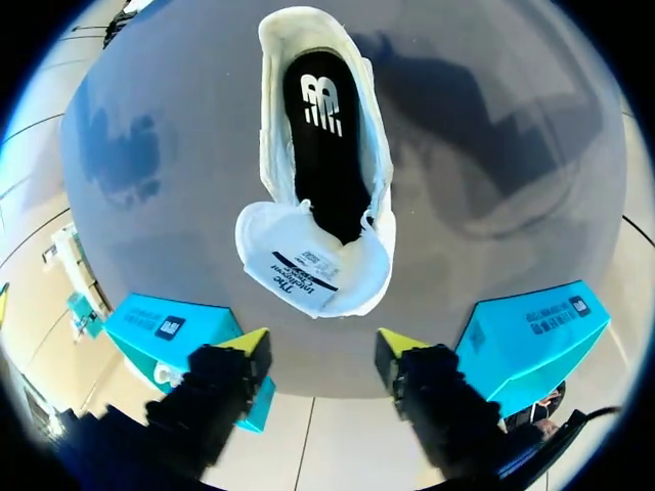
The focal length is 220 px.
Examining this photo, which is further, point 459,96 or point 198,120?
point 198,120

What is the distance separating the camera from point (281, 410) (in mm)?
1426

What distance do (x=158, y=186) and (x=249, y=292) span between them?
222 millimetres

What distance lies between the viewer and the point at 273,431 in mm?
1242

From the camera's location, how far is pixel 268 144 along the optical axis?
12.4 cm

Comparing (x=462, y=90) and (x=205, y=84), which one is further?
(x=205, y=84)

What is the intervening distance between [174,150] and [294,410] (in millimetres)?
1889

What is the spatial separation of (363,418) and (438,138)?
174.5 centimetres

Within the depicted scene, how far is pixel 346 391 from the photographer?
439 millimetres

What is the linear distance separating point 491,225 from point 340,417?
1.704 meters

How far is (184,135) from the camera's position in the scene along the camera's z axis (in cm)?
20.7

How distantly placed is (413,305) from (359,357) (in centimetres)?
15.2

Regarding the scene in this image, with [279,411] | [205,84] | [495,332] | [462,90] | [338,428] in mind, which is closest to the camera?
[462,90]

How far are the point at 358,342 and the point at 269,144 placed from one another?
320 millimetres

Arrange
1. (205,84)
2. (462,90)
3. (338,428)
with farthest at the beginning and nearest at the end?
(338,428)
(205,84)
(462,90)

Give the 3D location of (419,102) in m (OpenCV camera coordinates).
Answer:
(0.094, -0.149, 0.167)

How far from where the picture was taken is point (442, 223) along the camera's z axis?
0.225 meters

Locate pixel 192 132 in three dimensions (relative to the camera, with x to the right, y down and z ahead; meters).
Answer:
(-0.167, -0.148, 0.206)

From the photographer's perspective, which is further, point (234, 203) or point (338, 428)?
point (338, 428)

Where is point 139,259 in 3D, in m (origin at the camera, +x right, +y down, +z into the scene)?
(-0.388, 0.019, 0.328)

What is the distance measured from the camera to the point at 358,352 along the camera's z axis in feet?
1.152

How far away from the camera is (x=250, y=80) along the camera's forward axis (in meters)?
0.173

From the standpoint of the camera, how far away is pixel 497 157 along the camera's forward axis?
0.174m
